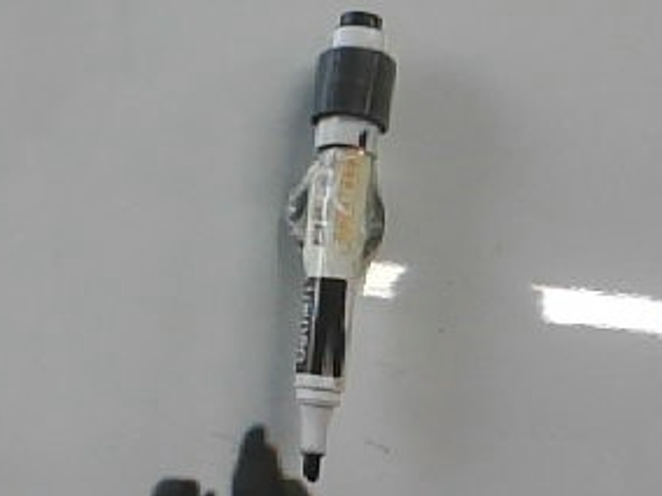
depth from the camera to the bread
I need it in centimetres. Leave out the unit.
Can't see any bread.
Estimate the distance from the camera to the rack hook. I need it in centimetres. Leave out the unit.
Rack hook not visible.
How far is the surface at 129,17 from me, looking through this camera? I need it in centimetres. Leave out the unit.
36.5
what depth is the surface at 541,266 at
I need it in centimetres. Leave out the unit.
36.3
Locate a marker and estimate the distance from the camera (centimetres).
339,238, 33.3 cm
